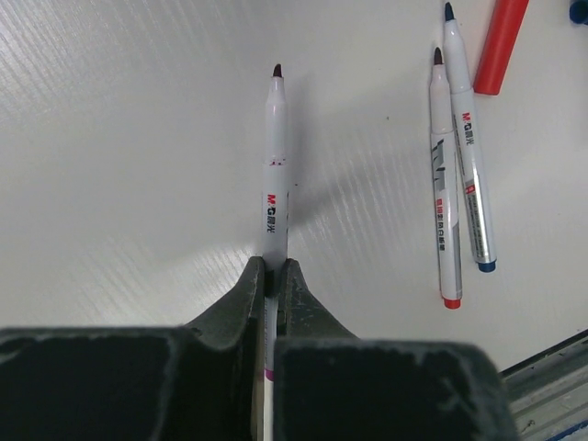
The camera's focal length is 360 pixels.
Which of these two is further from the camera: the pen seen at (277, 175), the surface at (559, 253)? The surface at (559, 253).
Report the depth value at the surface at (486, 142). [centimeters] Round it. Approximately 18 cm.
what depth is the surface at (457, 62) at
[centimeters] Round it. Approximately 15 cm.
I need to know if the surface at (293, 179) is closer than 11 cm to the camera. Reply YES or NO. NO.
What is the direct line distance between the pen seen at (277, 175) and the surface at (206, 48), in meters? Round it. Approximately 0.06 m.
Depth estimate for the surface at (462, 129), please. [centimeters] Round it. Approximately 16 cm.
